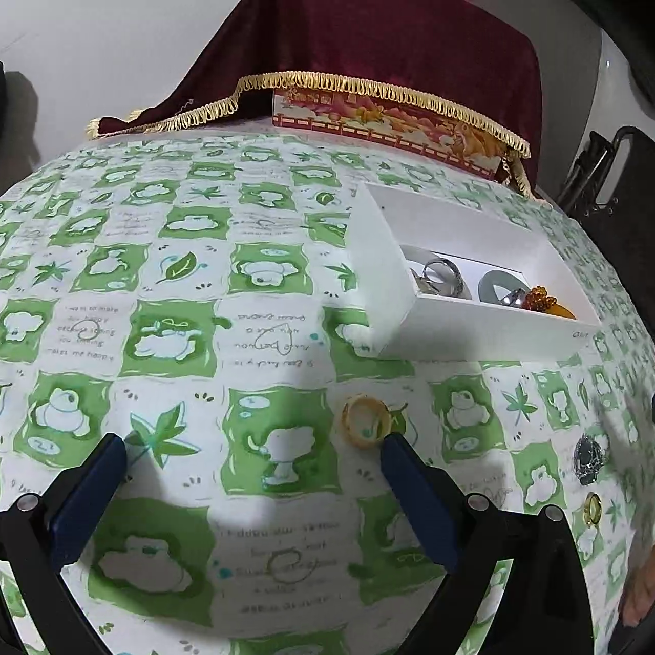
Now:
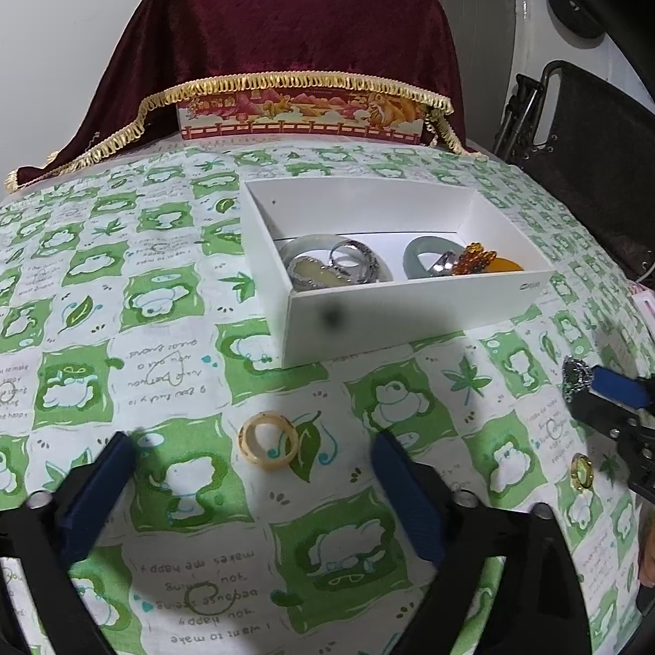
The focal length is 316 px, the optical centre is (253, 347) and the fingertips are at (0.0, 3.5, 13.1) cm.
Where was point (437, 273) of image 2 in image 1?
[508, 305]
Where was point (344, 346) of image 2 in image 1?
[433, 351]
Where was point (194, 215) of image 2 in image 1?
[296, 201]
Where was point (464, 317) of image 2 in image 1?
[523, 349]
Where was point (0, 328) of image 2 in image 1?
[83, 264]
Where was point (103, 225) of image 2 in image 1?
[201, 188]
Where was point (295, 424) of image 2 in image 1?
[389, 409]
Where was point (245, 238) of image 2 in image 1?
[351, 234]
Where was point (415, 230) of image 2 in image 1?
[490, 263]
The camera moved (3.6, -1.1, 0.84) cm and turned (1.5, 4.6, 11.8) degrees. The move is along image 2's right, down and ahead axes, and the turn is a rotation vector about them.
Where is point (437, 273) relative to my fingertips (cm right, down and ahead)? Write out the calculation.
Match in image 1: (508, 305)
Lens distortion: too large to triangulate
Depth ≈ 16.5 cm
Right of the camera ≈ 11.2 cm
Down from the camera ≈ -4.5 cm
From the fingertips = (right, down, depth) - fingertips = (11.2, -4.5, 16.5) - (0.0, 3.5, 13.1) = (11.2, -8.0, 3.4) cm
Between the fingers? no
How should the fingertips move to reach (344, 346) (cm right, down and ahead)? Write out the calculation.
Match in image 1: (433, 351)
Lens distortion: too large to triangulate
Depth ≈ 13.6 cm
Right of the camera = (x - centre x) · depth / focal length = (344 - 253) · 13.6 / 316 = 3.9 cm
Down from the camera = (y - centre y) · depth / focal length = (346 - 347) · 13.6 / 316 = 0.0 cm
From the fingertips = (right, down, depth) - fingertips = (3.9, 0.0, 13.6) - (0.0, 3.5, 13.1) = (3.9, -3.5, 0.5) cm
Between the fingers? no
